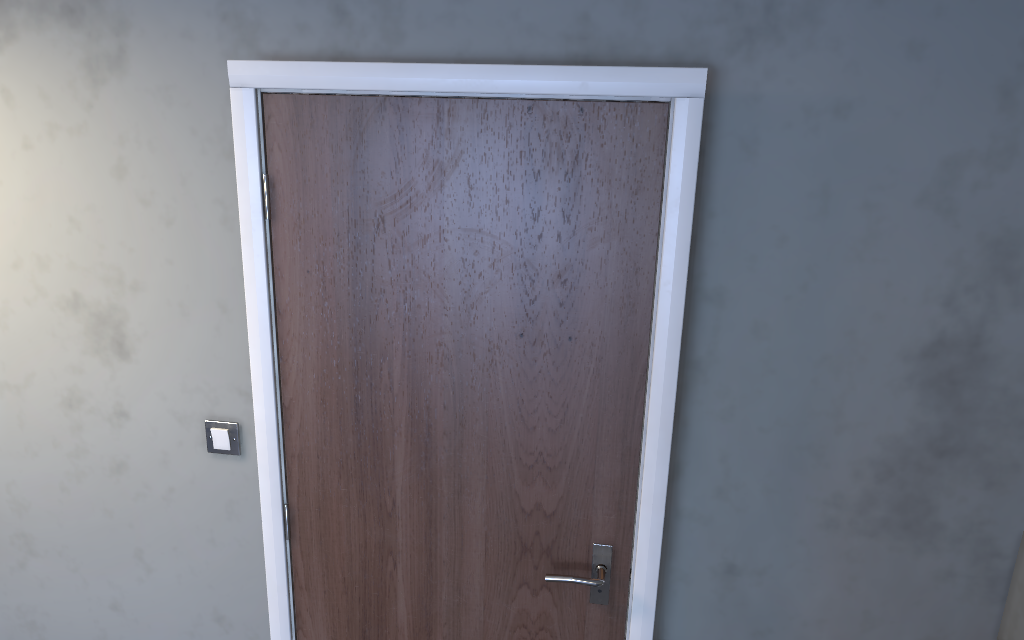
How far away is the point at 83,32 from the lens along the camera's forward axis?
1505 millimetres

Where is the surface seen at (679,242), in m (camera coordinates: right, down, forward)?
(0.313, -0.145, 1.312)

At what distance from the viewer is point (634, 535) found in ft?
4.930

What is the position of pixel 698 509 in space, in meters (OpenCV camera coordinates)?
(0.418, 0.425, 1.576)

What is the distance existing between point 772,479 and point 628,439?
35.5cm

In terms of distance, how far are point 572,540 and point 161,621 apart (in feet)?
3.891

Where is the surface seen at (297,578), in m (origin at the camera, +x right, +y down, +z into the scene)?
(-0.507, 0.611, 1.660)

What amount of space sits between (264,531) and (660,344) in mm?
998

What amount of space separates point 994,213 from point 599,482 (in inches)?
36.28

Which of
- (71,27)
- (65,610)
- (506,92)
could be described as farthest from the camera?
(65,610)

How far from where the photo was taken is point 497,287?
1.403 m

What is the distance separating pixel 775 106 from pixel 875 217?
0.957ft

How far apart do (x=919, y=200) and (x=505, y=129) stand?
0.802m

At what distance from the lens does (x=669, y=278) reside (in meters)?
1.333

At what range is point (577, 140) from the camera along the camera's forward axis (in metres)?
1.307

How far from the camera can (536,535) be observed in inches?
60.42

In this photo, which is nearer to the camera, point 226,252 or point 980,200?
point 980,200

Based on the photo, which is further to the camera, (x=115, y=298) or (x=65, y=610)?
(x=65, y=610)

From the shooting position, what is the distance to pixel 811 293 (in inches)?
55.84

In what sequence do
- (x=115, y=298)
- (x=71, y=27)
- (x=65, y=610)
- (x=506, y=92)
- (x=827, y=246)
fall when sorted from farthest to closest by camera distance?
(x=65, y=610) > (x=115, y=298) > (x=71, y=27) > (x=827, y=246) > (x=506, y=92)

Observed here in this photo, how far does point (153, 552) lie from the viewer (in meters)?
1.838

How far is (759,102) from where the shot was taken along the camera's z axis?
1341mm
